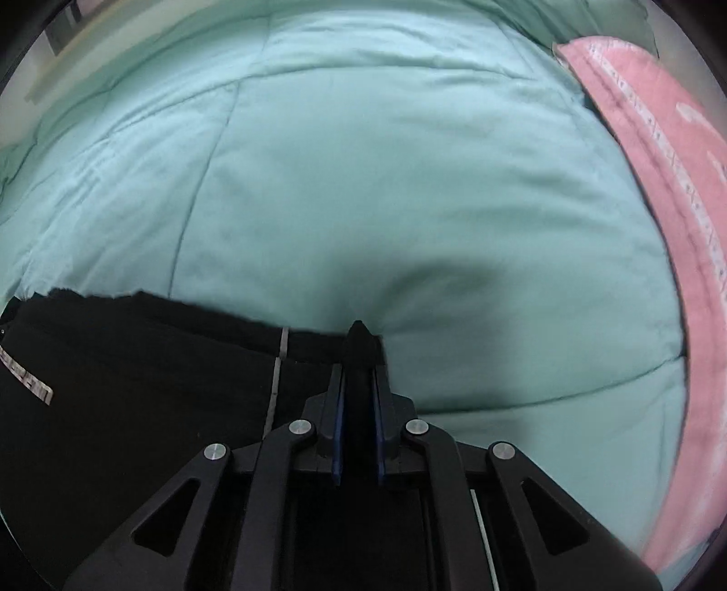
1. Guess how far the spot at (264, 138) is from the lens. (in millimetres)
225 millimetres
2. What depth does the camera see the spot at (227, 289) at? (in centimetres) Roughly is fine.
19 centimetres
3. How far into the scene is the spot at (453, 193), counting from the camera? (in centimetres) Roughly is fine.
20 centimetres
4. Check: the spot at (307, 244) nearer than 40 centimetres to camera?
Yes
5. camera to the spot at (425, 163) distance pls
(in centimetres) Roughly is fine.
21 centimetres
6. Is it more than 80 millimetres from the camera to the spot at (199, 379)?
Yes
